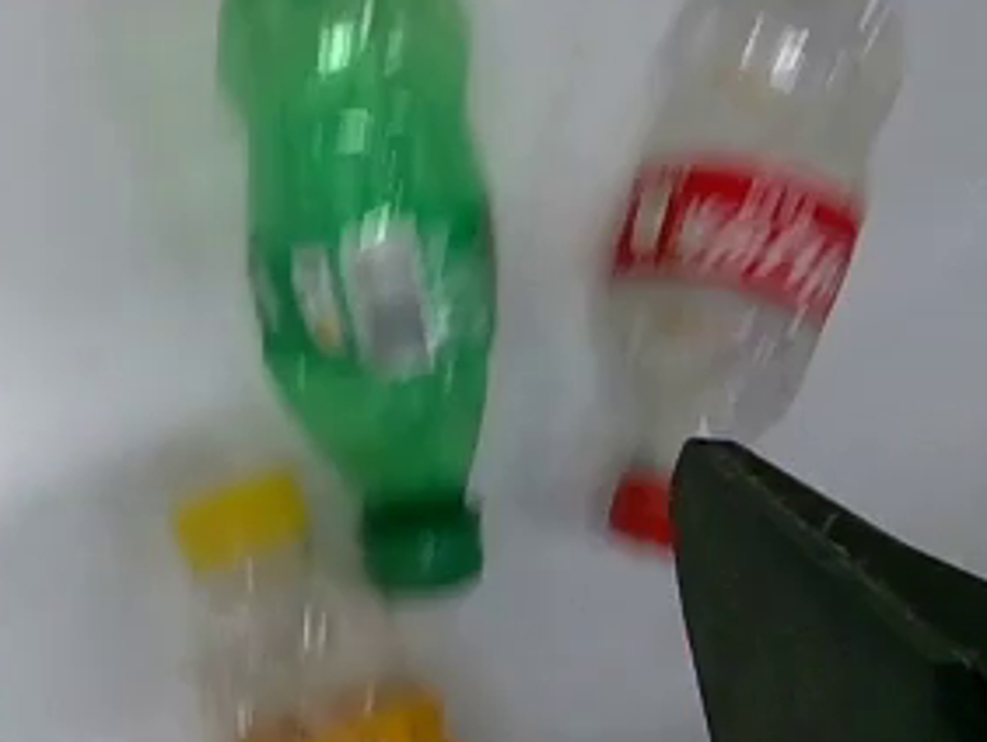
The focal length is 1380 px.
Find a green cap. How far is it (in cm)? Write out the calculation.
Location: (421, 544)
Edges: (366, 553), (481, 541)
Apparent size = √((481 - 366)² + (553 - 541)²) = 116 px
Actual size ≈ 2.9 cm
Depth = focal length · actual size / apparent size = 1380 · 2.9 / 116 = 34.5 cm
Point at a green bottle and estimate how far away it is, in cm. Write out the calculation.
Location: (341, 43)
Edges: (252, 278), (492, 249)
Apparent size = √((492 - 252)² + (278 - 249)²) = 242 px
Actual size ≈ 5.7 cm
Depth = focal length · actual size / apparent size = 1380 · 5.7 / 242 = 32.5 cm
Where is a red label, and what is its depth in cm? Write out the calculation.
Location: (771, 236)
Edges: (626, 209), (849, 254)
Apparent size = √((849 - 626)² + (254 - 209)²) = 227 px
Actual size ≈ 5.6 cm
Depth = focal length · actual size / apparent size = 1380 · 5.6 / 227 = 34.0 cm
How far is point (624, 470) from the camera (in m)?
0.381
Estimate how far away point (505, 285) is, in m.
0.381
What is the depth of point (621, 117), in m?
0.396
